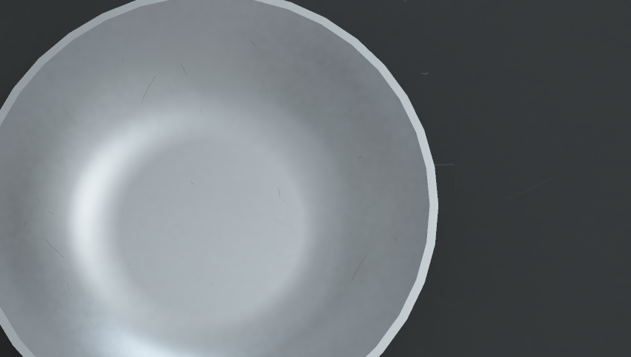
the bowl near (211, 189) → point (498, 338) length (centimetres) ... 11.9
the bowl near (211, 189) distance to camera (centimetres) ... 51.0
depth reading for point (40, 335) (centimetres) ... 47.1
camera-to-point (498, 338) distance (centimetres) ... 49.6
depth reading for point (262, 314) (centimetres) ... 49.5
distance camera to point (320, 103) (centimetres) ... 51.0
point (117, 175) distance from lens (centimetres) ... 51.1
